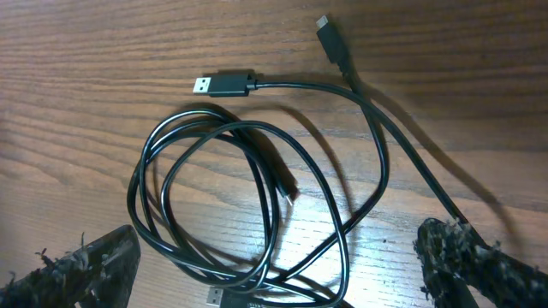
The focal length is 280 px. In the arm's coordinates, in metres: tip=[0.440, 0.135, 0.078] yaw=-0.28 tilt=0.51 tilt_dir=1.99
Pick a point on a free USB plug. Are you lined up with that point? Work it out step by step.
Free USB plug: pixel (221, 84)
Going straight down, the gripper lands at: (318, 202)
Offset right in the picture ≈ -0.061 m
Offset up in the picture ≈ 0.075 m
Picture right, in the arm's axes = (cos(yaw), sin(yaw)) = (cos(-0.28), sin(-0.28)) = (0.961, -0.276)
Picture up, in the arm's axes = (-sin(yaw), cos(yaw)) = (0.276, 0.961)
Move = offset right × picture right + offset up × picture up = -0.061 × (0.961, -0.276) + 0.075 × (0.276, 0.961) = (-0.038, 0.089) m
New position = tip + move = (0.440, 0.135) + (-0.038, 0.089) = (0.402, 0.224) m
Distance to move = √((-0.038)² + 0.089²) = 0.097 m
Lined up (within 0.02 m)? 0.097 ≥ 0.02, so no
